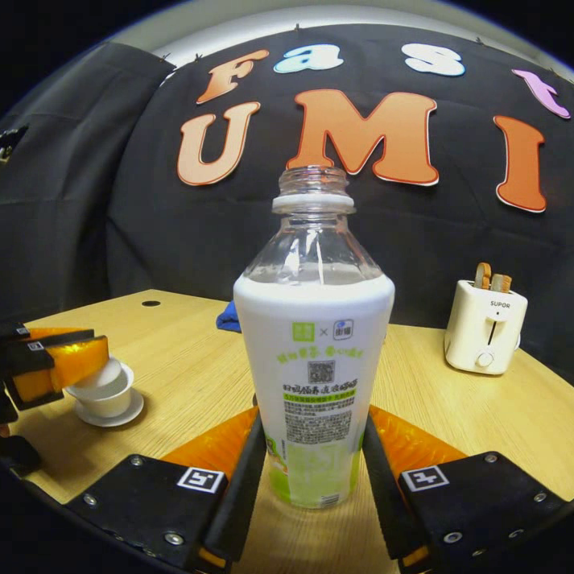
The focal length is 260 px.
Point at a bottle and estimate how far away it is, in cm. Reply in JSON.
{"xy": [313, 291], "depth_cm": 7.5}
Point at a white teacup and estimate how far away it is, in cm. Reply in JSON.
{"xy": [102, 391], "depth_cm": 16.6}
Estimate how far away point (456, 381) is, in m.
0.37
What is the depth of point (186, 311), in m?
0.60
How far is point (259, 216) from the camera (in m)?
0.61
